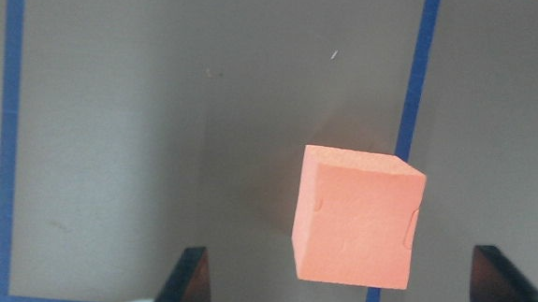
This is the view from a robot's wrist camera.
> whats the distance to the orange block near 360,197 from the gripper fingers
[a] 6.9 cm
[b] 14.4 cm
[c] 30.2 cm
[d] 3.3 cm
a
